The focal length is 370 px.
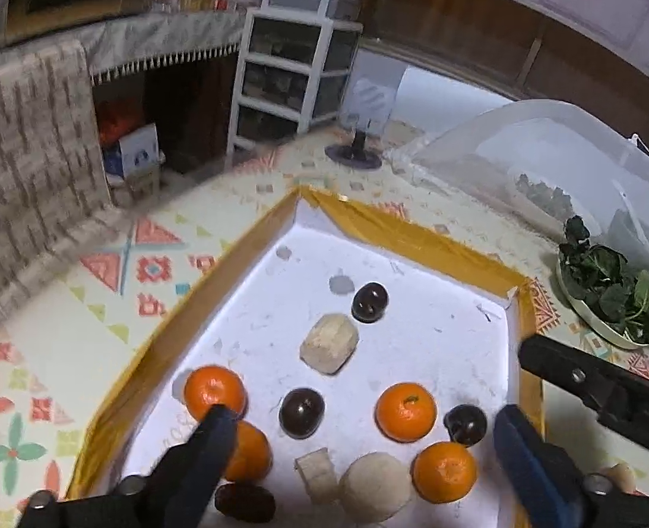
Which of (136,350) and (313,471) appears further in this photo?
(136,350)

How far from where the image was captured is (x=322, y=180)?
0.436 m

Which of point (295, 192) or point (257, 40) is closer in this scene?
point (295, 192)

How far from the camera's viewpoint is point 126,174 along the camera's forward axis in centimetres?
124.5

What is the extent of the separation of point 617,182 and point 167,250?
66.0 centimetres

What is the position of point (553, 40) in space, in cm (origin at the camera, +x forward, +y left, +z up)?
(104.7, -86.1, 93.7)

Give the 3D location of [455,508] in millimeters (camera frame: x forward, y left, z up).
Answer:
(170, -75, -143)

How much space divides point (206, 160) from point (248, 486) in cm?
170.9

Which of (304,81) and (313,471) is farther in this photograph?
(304,81)

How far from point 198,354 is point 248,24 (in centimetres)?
149.4

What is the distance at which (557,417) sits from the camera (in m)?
0.235

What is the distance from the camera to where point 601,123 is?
43.5 centimetres

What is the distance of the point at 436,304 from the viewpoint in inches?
11.93

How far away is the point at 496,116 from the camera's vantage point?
1.511 ft

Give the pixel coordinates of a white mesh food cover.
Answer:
(577, 167)

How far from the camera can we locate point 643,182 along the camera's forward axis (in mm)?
424

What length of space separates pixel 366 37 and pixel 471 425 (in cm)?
161.6

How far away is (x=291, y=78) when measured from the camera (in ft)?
4.358
